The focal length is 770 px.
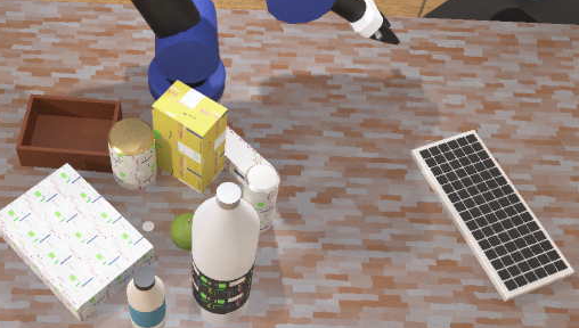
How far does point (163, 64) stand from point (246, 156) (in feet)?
0.684

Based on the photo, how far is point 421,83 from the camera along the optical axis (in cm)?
146.9

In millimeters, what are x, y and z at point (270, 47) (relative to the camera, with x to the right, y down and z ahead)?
(-37, -226, 1481)

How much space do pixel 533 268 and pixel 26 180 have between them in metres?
0.840

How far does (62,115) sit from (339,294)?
1.886ft

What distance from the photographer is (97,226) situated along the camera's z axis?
1172 mm

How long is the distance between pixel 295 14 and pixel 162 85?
0.299 meters

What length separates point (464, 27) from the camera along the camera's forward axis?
1.563m

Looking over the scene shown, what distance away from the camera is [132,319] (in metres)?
1.111

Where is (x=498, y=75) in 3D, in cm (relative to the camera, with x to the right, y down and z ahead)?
(39.9, -16.9, 150.0)

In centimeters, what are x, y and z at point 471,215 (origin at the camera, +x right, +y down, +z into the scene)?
(30.0, 8.6, 129.6)

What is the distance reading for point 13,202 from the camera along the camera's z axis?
117.9cm

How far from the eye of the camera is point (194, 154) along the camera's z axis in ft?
3.929

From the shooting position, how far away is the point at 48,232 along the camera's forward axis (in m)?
1.157

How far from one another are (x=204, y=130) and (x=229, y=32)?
40.0 cm

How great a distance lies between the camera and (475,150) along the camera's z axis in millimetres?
1372

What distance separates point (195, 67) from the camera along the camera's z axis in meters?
1.286
